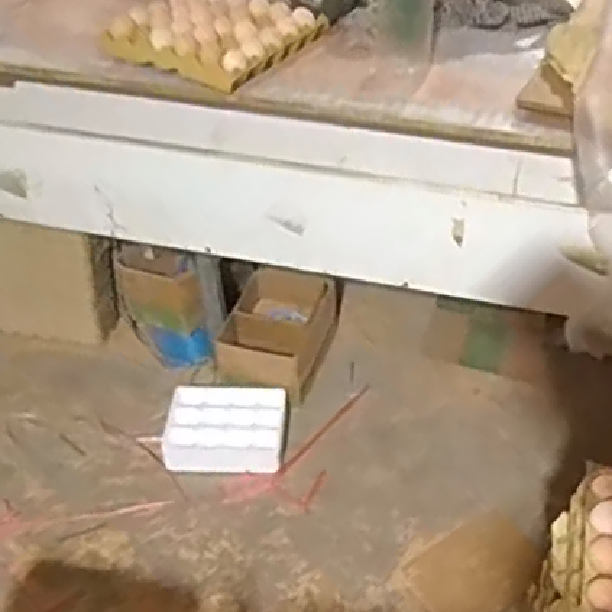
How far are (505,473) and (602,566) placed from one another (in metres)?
0.733

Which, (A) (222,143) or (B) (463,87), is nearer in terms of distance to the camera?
(B) (463,87)

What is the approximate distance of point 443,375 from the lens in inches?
71.24

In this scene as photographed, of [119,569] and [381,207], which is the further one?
[119,569]

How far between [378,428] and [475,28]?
824 mm

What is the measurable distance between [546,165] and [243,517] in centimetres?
85.9

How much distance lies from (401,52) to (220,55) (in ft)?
0.975

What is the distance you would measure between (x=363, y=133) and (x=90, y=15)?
0.609 meters

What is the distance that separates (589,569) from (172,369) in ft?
3.924

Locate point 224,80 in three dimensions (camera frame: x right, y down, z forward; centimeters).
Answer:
(-12.4, -35.1, 131.7)

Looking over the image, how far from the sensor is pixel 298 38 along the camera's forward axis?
141.2cm

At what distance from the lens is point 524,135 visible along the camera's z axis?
119.8 cm

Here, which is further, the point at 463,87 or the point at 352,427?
the point at 352,427

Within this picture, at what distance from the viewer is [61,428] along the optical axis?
5.747ft

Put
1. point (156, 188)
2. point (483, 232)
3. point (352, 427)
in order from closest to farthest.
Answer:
1. point (483, 232)
2. point (156, 188)
3. point (352, 427)

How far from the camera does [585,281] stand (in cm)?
115.1

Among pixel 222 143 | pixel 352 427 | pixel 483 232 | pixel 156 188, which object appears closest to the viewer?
pixel 483 232

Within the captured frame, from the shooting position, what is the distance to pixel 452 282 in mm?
1229

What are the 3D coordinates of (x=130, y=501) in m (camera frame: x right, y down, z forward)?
(-0.343, 0.386, 1.609)

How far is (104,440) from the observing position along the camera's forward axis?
5.679 ft

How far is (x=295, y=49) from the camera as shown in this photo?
1420mm

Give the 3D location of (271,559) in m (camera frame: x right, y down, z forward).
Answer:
(-0.065, 0.471, 1.490)

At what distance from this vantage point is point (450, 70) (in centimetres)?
136.0
